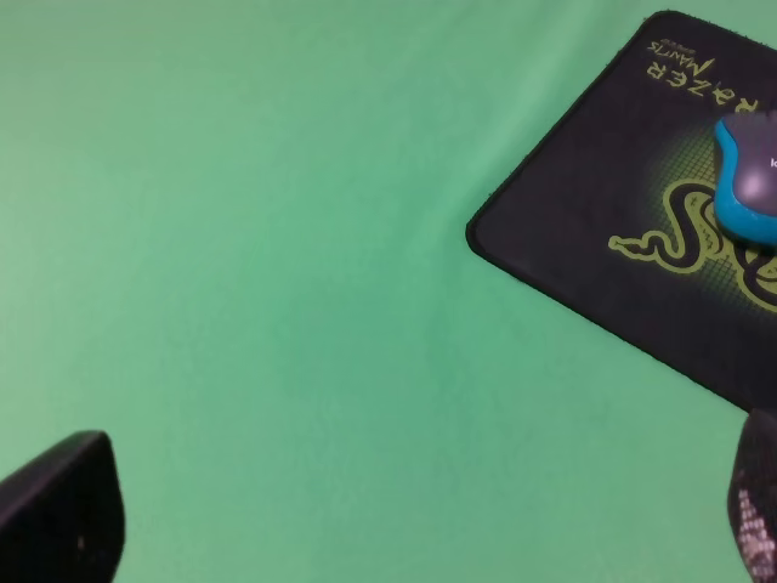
How far does the mouse at [746, 136] sit from the gripper fingertips?
I'd put it at 14.6 inches.
